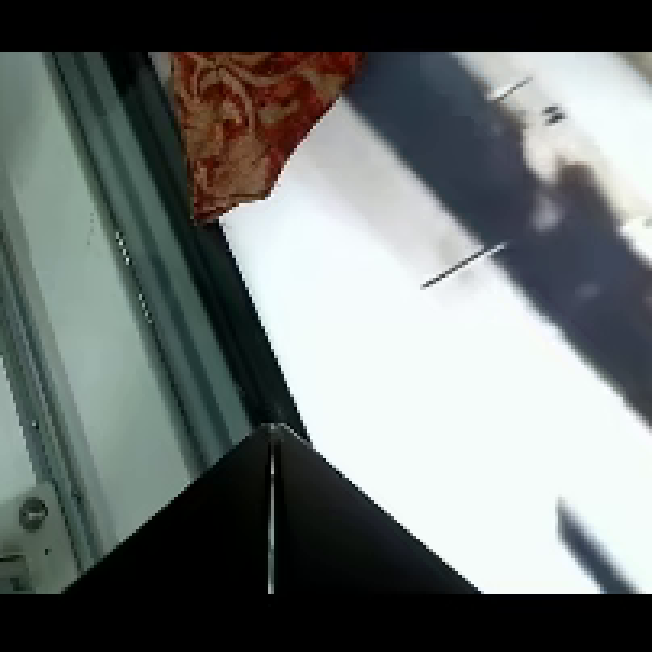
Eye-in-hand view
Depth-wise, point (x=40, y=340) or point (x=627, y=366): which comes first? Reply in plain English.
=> I'd say point (x=627, y=366).
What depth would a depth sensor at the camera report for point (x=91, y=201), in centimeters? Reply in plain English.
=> 51.2 centimetres from the camera.
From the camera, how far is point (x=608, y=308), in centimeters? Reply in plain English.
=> Looks like 36.4 centimetres.
